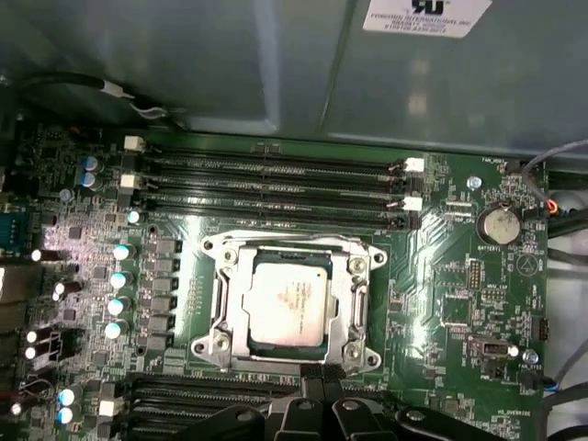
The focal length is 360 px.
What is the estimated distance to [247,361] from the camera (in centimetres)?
19.5

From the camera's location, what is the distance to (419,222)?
0.187 metres

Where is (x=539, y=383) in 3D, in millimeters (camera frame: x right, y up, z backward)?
(126, -81, -184)

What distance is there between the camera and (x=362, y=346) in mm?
193

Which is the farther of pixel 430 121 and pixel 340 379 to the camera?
pixel 430 121

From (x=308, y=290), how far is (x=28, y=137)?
0.588 feet

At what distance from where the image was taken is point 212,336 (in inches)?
7.60

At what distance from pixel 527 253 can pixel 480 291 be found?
36mm

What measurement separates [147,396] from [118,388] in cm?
1.8

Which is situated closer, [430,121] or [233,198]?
[430,121]

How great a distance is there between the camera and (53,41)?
0.130m

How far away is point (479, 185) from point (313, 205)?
0.094m

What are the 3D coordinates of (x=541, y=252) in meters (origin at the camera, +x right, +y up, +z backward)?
(0.140, -0.015, -0.204)

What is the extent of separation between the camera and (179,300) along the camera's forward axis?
0.650ft

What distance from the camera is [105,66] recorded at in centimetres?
14.6

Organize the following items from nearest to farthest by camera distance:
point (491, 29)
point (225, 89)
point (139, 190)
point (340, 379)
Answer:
point (491, 29), point (340, 379), point (225, 89), point (139, 190)

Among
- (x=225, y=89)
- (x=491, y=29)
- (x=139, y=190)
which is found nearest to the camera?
(x=491, y=29)

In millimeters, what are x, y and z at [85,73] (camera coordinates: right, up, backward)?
(-88, 64, -152)

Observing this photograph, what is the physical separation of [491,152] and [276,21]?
0.154 m

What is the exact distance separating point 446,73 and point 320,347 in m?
0.142

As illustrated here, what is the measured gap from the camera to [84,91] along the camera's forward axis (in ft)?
0.539

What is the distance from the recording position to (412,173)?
0.625ft

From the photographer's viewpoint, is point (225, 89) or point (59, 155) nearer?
point (225, 89)
